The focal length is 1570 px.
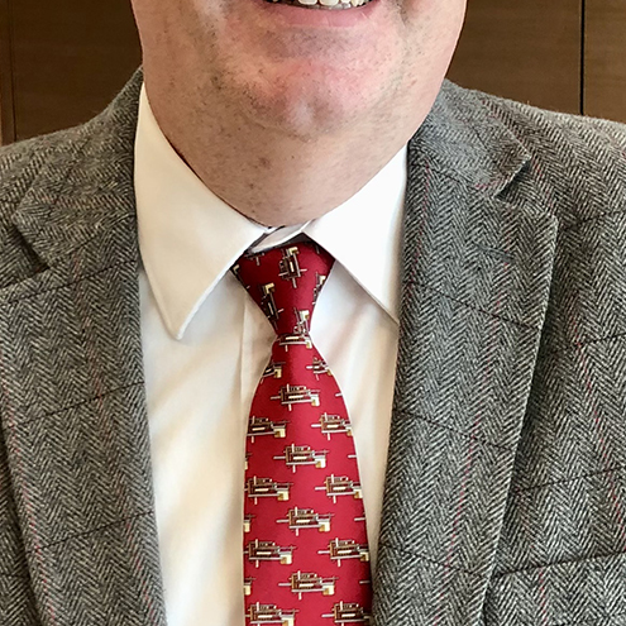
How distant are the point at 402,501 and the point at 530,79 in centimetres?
467

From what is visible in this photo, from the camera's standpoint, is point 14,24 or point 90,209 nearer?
point 90,209

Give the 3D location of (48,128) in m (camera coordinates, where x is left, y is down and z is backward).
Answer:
(1.07, -0.75, -6.35)

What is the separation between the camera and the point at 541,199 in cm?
117

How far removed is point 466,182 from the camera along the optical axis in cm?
118

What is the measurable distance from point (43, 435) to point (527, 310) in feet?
1.17

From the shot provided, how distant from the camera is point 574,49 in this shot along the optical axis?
550 cm

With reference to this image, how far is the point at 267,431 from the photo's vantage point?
3.68 feet

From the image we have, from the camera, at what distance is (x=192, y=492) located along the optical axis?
1151 millimetres

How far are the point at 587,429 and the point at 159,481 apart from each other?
0.31 m

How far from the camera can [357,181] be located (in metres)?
1.16

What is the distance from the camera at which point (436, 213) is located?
1.17 meters

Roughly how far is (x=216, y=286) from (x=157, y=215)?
72 mm

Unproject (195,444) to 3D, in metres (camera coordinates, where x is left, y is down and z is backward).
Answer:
(0.09, 0.10, -1.16)

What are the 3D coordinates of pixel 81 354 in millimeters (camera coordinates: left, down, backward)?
(168, 30, -1142)

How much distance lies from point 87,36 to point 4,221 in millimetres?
5372

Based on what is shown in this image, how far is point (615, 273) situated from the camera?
1.11 meters

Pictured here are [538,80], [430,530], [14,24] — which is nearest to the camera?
[430,530]

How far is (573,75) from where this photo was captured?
5.52 m

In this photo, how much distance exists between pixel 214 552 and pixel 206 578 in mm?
20

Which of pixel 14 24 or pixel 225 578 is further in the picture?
pixel 14 24

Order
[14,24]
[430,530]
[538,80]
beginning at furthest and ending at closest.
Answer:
[14,24]
[538,80]
[430,530]
